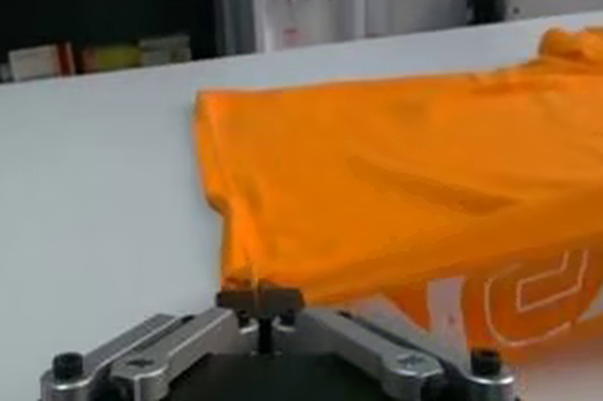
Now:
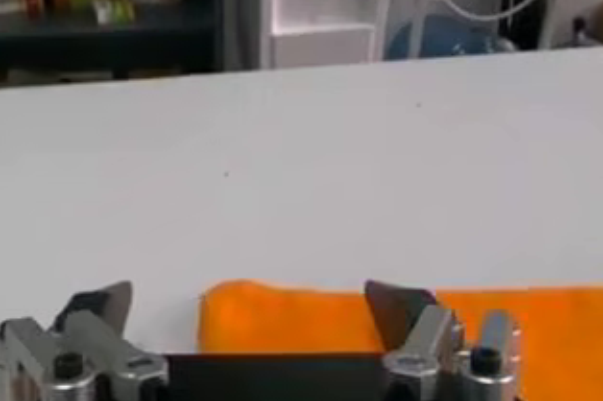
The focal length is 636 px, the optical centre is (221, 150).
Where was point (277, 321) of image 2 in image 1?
[249, 136]
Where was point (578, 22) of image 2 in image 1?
hidden
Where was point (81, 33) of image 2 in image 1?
hidden
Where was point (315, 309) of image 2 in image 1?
[268, 131]
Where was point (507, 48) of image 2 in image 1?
hidden
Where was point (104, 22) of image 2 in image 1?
hidden
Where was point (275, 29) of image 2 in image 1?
hidden
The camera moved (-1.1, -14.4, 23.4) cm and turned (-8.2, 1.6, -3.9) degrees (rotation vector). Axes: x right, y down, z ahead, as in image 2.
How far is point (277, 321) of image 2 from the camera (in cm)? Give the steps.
Match in image 1: (249, 136)
Lens distortion: small
Without the rotation = (249, 136) rotated by (8.2, -1.6, 3.9) degrees = (235, 46)
Shift in y = 46 - 321 = -275 px
Pixels from centre = 46 - 150 = -104 px
Depth = (focal length * move down - pixels from centre * move ahead) / shift = (636 * (-14.4) - (-104) * 23.4) / (-275) = (-9158.4 - (-2433.6)) / (-275) = -6724.8 / (-275) = 24.5 cm
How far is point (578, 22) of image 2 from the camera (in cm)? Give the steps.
Match in image 1: hidden, so can't triangulate
Estimated depth ≈ 186.0 cm
